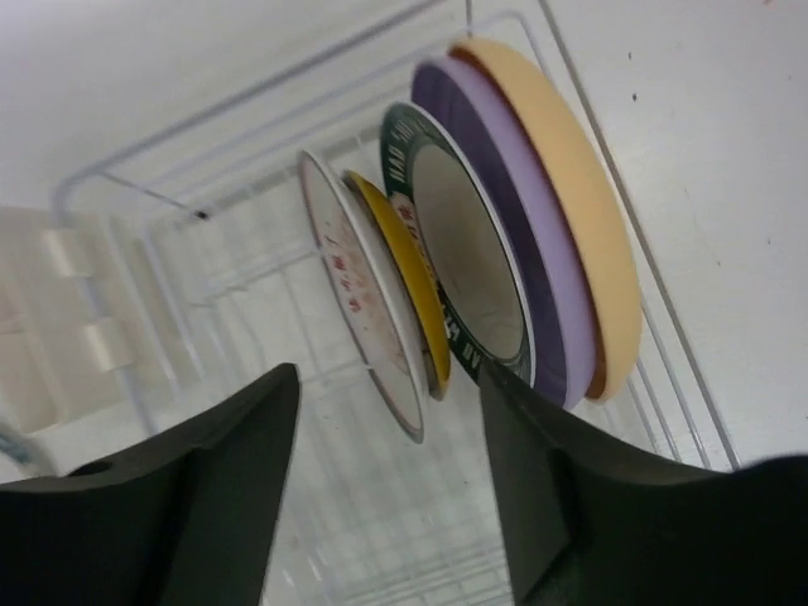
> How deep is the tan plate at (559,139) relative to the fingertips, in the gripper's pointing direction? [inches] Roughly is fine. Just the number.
3
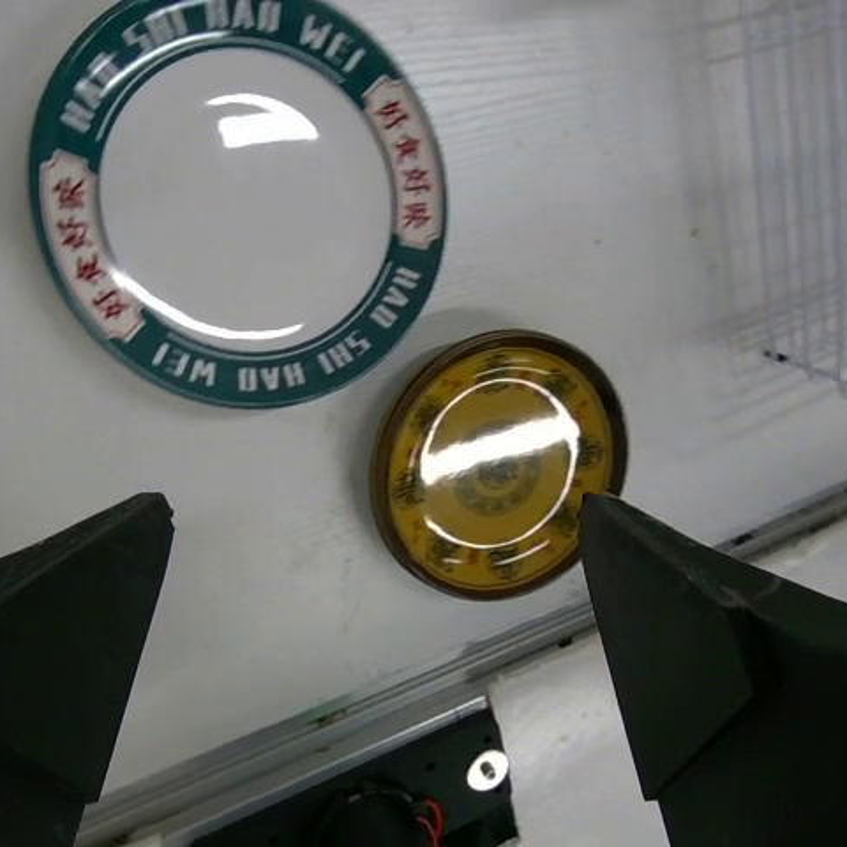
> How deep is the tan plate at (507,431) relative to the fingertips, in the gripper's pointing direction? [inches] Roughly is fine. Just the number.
6
